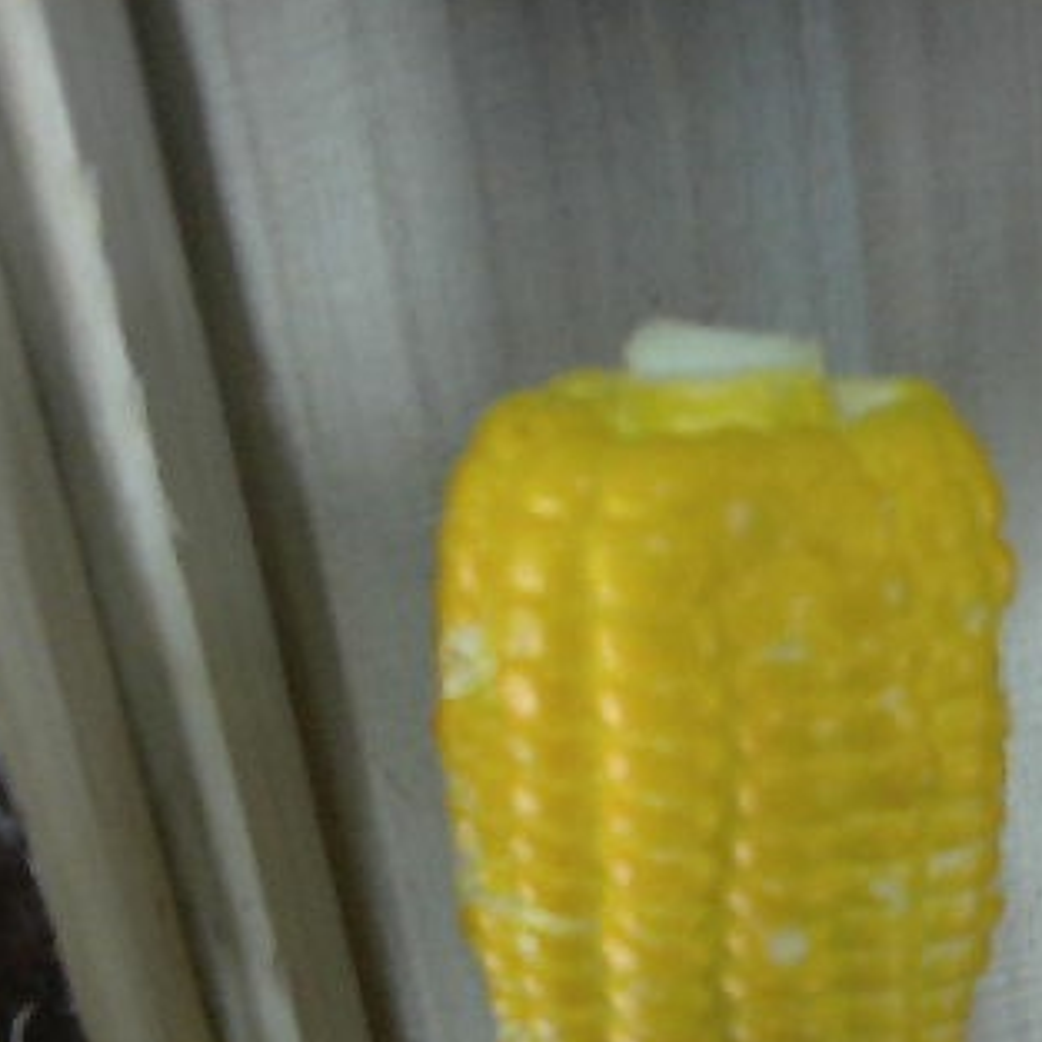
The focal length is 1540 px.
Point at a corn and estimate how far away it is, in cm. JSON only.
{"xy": [724, 590], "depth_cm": 10.6}
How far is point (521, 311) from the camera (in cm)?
18.6
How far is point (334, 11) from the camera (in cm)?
17.4
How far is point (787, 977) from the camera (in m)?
0.11
